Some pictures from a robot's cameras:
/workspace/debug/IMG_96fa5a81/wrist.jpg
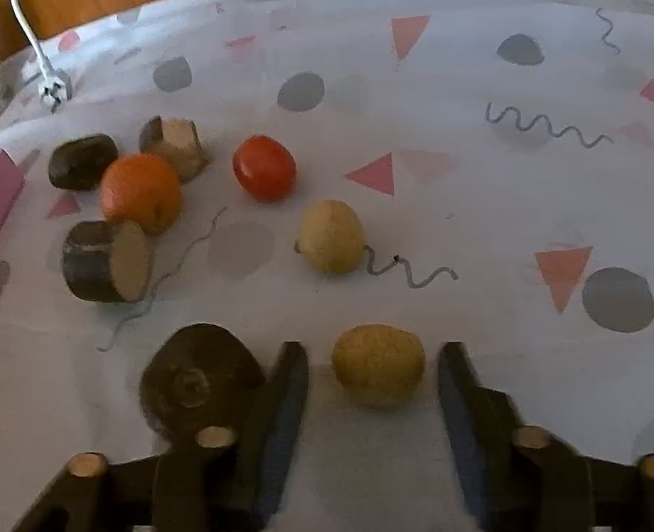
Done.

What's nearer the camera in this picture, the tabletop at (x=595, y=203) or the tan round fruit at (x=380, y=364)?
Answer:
Going with the tan round fruit.
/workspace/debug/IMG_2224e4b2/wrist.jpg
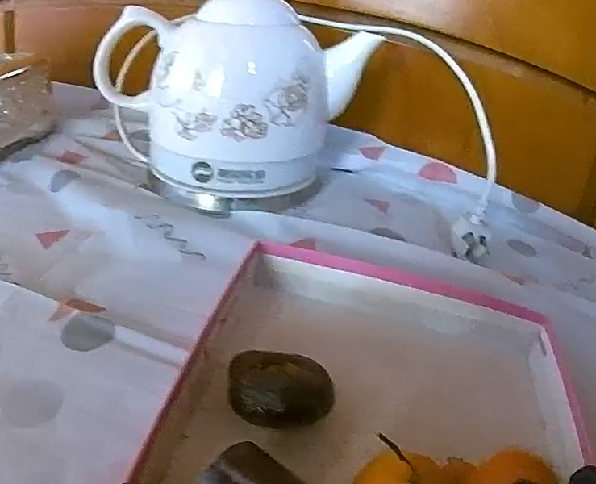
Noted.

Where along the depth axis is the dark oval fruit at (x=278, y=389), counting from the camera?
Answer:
It's about 19.2cm away.
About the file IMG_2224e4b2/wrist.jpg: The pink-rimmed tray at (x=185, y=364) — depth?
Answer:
19.4cm from the camera.
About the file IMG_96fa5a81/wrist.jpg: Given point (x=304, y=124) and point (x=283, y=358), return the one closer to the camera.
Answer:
Point (x=283, y=358) is closest.
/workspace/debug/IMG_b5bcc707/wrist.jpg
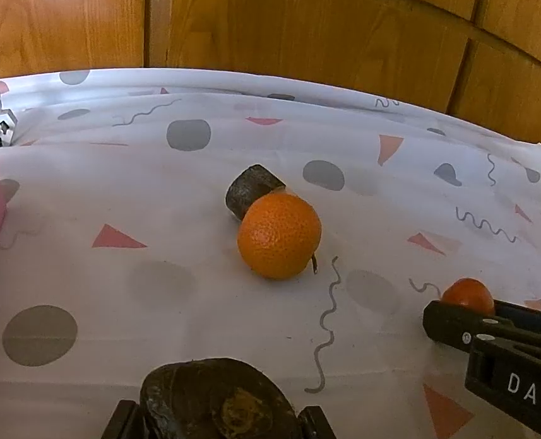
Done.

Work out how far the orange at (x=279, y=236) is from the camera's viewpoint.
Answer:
It's about 16.3cm away.
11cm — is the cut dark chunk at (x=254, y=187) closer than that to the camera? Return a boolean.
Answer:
False
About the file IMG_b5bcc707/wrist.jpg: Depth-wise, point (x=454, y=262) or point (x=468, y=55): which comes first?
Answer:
Closer: point (x=454, y=262)
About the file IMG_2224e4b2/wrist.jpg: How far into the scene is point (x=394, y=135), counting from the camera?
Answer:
That's 50.7cm.
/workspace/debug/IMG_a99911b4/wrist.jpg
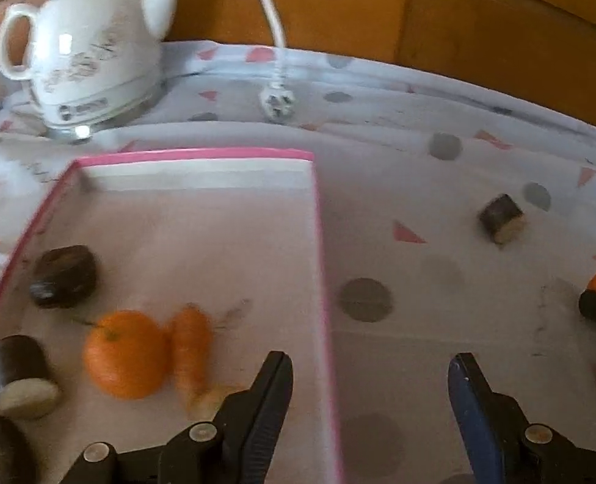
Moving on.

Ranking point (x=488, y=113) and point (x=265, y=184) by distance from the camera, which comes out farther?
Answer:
Looks like point (x=488, y=113).
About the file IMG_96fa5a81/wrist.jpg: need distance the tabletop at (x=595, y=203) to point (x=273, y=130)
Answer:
About 16.9cm apart.
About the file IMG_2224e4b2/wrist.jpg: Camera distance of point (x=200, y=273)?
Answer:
The depth is 30.3cm.
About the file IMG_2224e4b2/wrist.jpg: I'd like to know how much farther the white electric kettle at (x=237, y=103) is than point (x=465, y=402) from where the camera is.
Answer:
Roughly 11.1cm farther from the camera.
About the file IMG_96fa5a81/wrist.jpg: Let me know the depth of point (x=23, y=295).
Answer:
About 19.0cm from the camera.
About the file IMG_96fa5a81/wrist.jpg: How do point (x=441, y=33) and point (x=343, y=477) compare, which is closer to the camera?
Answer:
Point (x=343, y=477) sits closer.
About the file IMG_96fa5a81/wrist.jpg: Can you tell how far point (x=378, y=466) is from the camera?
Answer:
Point (x=378, y=466) sits about 12.1cm away.
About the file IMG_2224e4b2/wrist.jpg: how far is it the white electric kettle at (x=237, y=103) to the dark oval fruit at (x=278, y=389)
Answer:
Approximately 22.9cm.
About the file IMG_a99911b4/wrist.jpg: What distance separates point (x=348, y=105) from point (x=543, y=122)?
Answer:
My estimate is 26.3cm.
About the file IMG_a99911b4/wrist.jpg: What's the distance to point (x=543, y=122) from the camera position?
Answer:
Point (x=543, y=122) sits about 39.4cm away.
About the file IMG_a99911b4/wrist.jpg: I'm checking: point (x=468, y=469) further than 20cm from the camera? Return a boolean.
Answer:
False
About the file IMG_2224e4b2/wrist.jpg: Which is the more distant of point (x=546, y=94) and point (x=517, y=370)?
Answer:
It's point (x=546, y=94).
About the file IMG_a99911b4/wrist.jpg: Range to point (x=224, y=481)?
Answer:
Estimated at 6.6cm.
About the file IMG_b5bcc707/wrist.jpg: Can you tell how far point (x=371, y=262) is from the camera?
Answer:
Estimated at 20.9cm.
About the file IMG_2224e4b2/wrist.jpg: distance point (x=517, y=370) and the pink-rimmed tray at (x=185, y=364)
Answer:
Approximately 19.4cm.
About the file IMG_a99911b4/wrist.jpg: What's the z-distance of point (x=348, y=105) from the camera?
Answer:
37.0cm, roughly.
